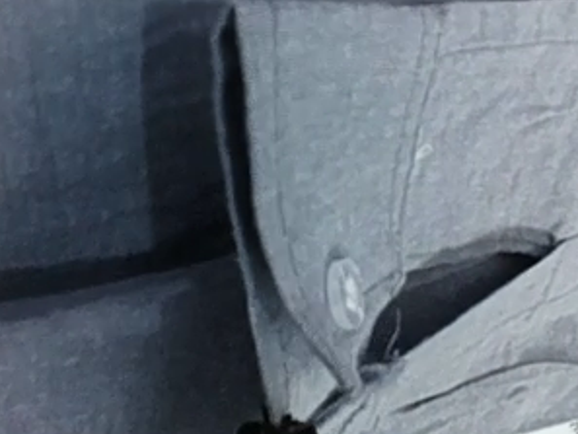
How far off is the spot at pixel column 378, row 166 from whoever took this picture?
Close to 12.9 centimetres.
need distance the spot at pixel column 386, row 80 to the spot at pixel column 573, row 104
They're about 6.5 centimetres apart.
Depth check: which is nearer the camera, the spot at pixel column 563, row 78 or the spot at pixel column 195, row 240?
The spot at pixel column 195, row 240 is the nearer one.
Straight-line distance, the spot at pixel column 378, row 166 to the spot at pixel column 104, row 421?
My estimate is 7.3 centimetres.
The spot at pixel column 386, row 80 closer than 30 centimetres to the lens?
yes
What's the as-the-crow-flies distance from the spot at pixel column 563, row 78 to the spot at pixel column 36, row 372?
I get 13.4 centimetres.
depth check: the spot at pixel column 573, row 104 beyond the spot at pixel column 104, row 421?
yes
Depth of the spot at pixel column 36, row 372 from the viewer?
About 11.0 centimetres.
